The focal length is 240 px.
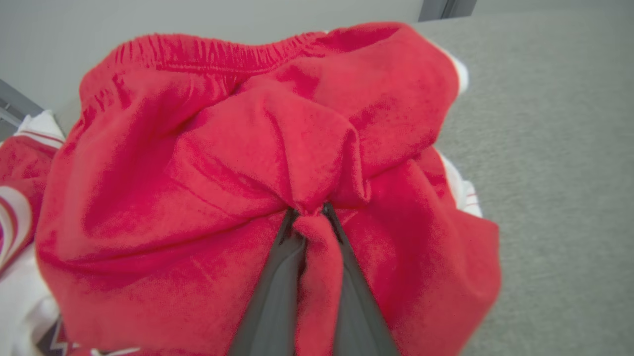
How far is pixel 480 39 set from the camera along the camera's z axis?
209 mm

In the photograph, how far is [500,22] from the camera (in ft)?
0.744

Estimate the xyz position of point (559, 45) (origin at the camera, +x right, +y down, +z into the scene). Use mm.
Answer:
(219, -130, 203)

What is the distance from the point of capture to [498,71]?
18.3 centimetres

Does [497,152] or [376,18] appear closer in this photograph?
[497,152]

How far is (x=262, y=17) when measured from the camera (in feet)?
1.482

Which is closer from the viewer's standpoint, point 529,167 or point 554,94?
point 529,167

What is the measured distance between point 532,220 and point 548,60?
16.3cm

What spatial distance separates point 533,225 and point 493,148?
5.0 cm

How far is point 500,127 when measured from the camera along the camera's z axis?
0.154 m

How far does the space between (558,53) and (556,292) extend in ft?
0.702

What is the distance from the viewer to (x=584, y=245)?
11.7 centimetres

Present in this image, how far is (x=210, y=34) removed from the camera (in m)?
0.459

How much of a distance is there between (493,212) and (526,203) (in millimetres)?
21

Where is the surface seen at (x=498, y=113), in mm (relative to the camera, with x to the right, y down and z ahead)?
(123, -52, 160)

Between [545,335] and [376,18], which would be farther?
[376,18]

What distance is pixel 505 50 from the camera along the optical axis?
0.199 meters

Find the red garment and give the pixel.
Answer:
[197, 163]
